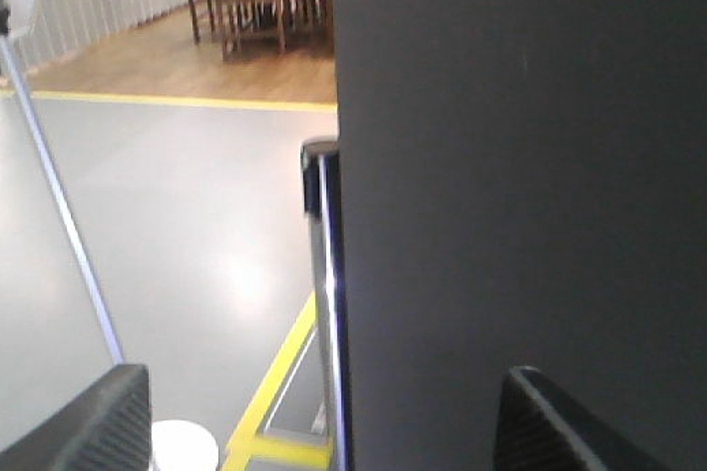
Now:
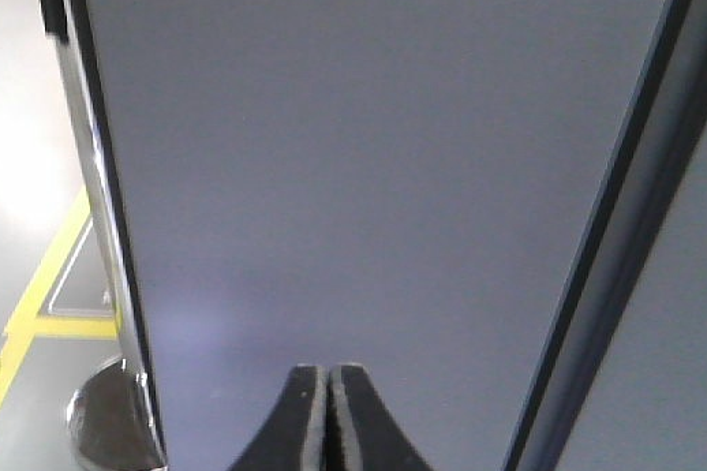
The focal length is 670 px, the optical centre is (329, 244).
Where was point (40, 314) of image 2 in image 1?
[258, 433]
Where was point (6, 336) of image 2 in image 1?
[227, 453]
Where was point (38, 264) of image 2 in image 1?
[260, 382]
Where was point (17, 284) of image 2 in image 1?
[240, 400]
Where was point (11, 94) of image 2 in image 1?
[250, 217]
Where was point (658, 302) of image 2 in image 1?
out of view
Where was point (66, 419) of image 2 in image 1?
out of view
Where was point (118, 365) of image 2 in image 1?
out of view
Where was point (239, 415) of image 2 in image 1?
out of view
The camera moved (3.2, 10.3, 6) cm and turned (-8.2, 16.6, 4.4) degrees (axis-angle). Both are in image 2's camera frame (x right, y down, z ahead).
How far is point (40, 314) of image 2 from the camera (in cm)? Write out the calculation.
In image 1: (258, 433)
Lens distortion: small
Corrected for the turn = (258, 433) rotated by (8.2, -16.6, -4.4) degrees = (67, 355)
Disparity in y = 355 − 314 = 41 px
Pixels from centre = 355 − 244 = 111 px
Depth = (focal length × move down − pixels from centre × move ahead) / disparity = (670 × 10.3 − 111 × 6) / 41 = (6901 − 666) / 41 = 6235 / 41 = 152.1 cm
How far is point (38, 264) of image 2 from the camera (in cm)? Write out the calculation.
In image 1: (260, 382)
Lens distortion: small
Corrected for the turn = (260, 382) rotated by (8.2, -16.6, -4.4) degrees = (63, 303)
Disparity in y = 303 − 264 = 39 px
Pixels from centre = 303 − 244 = 59 px
Depth = (focal length × move down − pixels from centre × move ahead) / disparity = (670 × 10.3 − 59 × 6) / 39 = (6901 − 354) / 39 = 6547 / 39 = 167.9 cm
